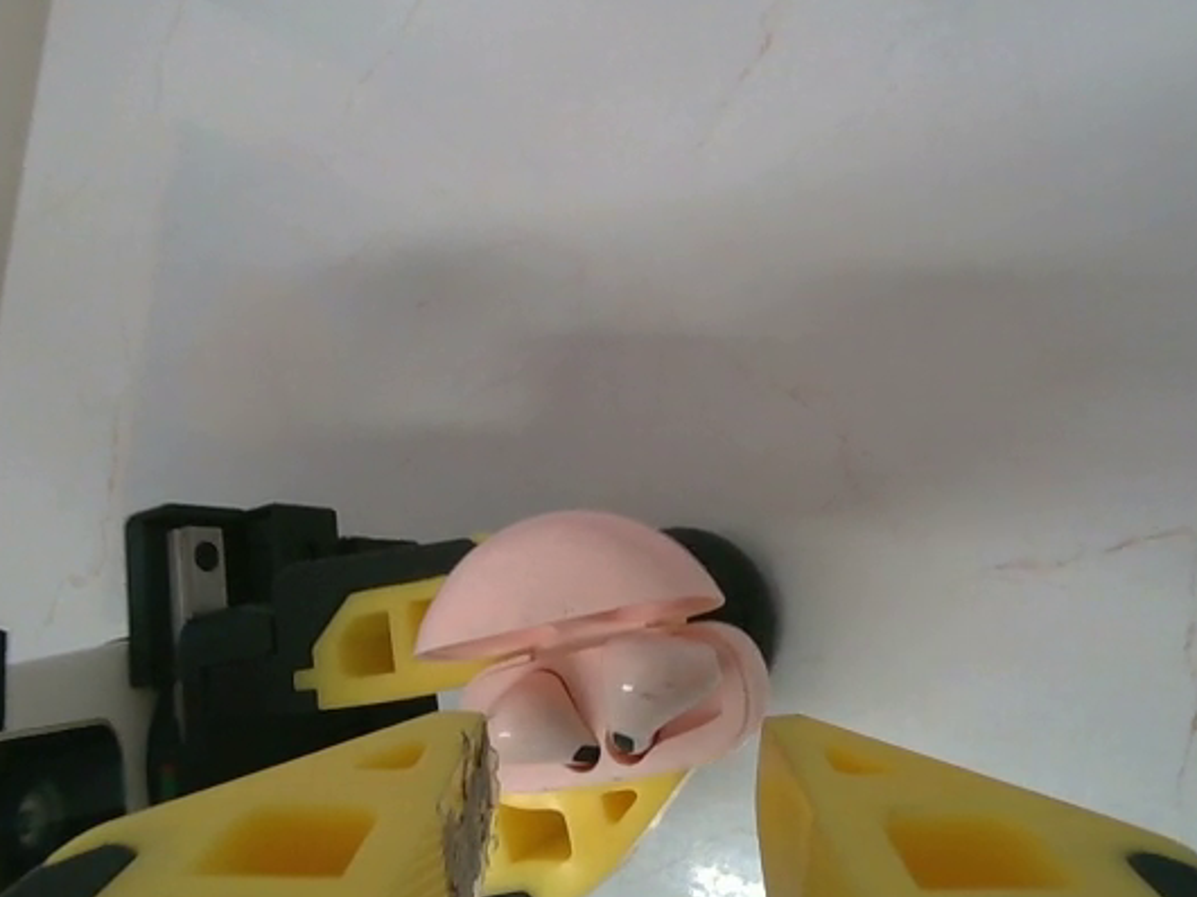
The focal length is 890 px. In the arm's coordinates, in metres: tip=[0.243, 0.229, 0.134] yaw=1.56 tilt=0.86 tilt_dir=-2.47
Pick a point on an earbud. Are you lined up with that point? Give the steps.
Earbud: at (658, 676)
Going straight down, the gripper lands at: (955, 672)
Gap right in the image: about -0.008 m
Gap up in the image: about 0.006 m
Image right, in the arm's axes = (cos(yaw), sin(yaw)) = (cos(1.56), sin(1.56)) = (0.011, 1.000)
Image up, in the arm's axes = (-sin(yaw), cos(yaw)) = (-1.000, 0.011)
Move = gap right * image right + gap up * image up = -0.008 * (0.011, 1.000) + 0.006 * (-1.000, 0.011) = (-0.006, -0.008) m
New position = tip + move = (0.243, 0.229) + (-0.006, -0.008) = (0.237, 0.221) m
Length of the move = sqrt((-0.006)^2 + (-0.008)^2) = 0.010 m
Lined up (within 0.02 m)? 0.010 < 0.02, so yes
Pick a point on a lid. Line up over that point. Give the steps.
Lid: at (579, 575)
Going straight down, the gripper lands at: (955, 672)
Gap right in the image: about -0.019 m
Gap up in the image: about 0.019 m
Image right, in the arm's axes = (cos(yaw), sin(yaw)) = (cos(1.56), sin(1.56)) = (0.011, 1.000)
Image up, in the arm's axes = (-sin(yaw), cos(yaw)) = (-1.000, 0.011)
Move = gap right * image right + gap up * image up = -0.019 * (0.011, 1.000) + 0.019 * (-1.000, 0.011) = (-0.019, -0.019) m
New position = tip + move = (0.243, 0.229) + (-0.019, -0.019) = (0.224, 0.210) m
Length of the move = sqrt((-0.019)^2 + (-0.019)^2) = 0.027 m
Lined up before moving (within 0.02 m)? 0.027 >= 0.02, so no
